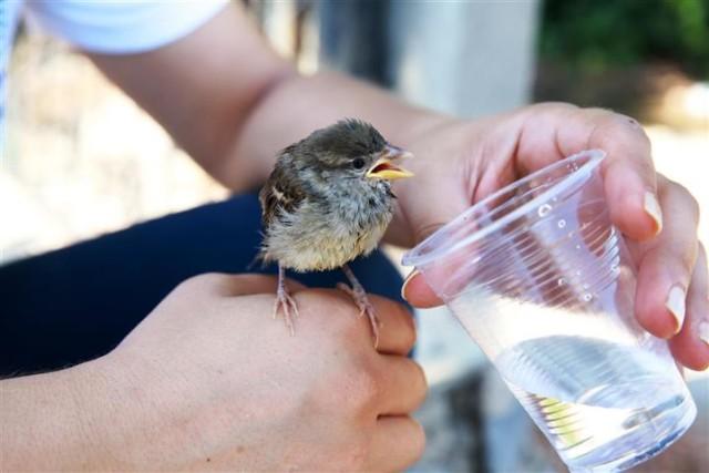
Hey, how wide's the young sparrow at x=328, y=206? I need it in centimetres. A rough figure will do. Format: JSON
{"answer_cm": 4}
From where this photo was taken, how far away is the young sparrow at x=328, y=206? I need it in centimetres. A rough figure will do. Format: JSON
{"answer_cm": 48}
